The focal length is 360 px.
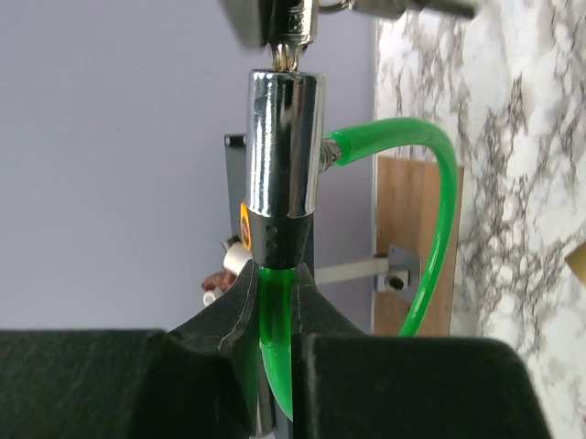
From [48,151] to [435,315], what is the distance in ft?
2.315

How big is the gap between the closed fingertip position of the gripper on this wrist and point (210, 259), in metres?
0.570

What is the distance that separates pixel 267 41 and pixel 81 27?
0.606 meters

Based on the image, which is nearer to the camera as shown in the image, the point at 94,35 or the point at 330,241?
the point at 94,35

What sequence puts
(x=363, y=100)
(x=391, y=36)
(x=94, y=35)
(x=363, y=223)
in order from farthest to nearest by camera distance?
(x=363, y=223) → (x=363, y=100) → (x=391, y=36) → (x=94, y=35)

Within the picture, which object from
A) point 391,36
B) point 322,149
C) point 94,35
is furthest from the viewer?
point 391,36

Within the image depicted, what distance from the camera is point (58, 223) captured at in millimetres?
601

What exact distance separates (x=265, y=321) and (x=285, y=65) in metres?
0.082

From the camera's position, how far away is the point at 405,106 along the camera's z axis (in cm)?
65.1

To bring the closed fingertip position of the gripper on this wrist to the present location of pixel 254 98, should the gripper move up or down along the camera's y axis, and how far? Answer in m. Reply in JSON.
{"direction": "up", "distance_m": 0.053}

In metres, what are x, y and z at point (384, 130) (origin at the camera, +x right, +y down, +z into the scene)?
(0.036, -0.038, 0.147)

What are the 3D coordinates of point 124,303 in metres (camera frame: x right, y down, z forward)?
(-0.319, 0.147, 0.663)

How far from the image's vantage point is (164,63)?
0.591 m

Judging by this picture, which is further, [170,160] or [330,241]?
[330,241]

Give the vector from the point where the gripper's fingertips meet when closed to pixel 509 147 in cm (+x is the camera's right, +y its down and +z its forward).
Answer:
(28.4, -11.8, 31.2)

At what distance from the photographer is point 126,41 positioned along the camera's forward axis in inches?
22.33

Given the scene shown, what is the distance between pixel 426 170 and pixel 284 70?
558mm

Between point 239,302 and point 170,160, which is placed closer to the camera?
point 239,302

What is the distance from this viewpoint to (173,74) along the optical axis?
598 mm

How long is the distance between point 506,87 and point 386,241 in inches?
14.60

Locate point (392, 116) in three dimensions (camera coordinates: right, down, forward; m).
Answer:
(0.187, -0.207, 0.690)

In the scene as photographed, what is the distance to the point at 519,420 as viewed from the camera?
2.8cm

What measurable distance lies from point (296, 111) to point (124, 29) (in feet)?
1.989

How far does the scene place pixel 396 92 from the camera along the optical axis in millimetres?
669

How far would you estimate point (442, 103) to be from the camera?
1.841 feet

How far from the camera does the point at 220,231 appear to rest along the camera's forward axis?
0.688 metres

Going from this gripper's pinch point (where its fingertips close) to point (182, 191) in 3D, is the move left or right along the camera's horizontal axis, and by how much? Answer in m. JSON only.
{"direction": "left", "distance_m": 0.198}
